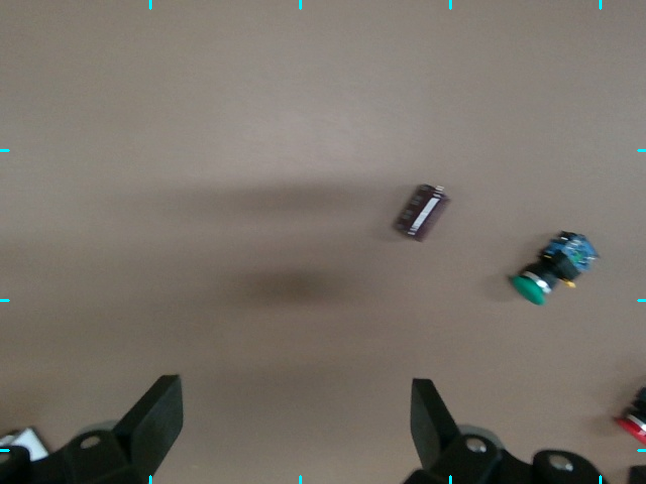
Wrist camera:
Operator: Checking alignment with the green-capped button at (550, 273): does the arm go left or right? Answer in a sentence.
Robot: I'm going with right.
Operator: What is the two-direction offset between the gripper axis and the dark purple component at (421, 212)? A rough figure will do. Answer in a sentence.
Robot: Go 10 centimetres right and 6 centimetres up.
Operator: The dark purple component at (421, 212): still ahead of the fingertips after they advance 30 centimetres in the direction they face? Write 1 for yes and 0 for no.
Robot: 0
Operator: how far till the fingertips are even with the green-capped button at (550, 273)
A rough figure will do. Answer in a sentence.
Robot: It's 23 centimetres.
